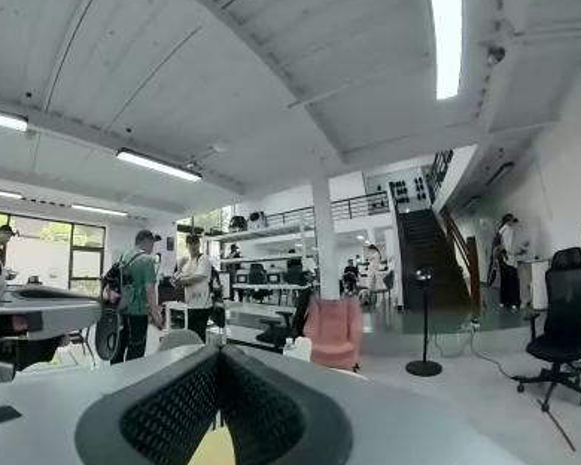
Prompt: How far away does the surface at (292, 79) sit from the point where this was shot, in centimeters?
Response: I'd say 190.0cm.

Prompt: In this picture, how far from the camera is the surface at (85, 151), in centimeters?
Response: 215.8cm.

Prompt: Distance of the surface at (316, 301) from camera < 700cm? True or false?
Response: true

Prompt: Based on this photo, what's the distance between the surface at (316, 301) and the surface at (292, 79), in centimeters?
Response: I'd say 247.9cm.

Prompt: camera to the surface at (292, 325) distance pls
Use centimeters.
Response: The surface at (292, 325) sits about 242.2cm away.

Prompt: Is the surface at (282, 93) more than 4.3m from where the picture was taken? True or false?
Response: false

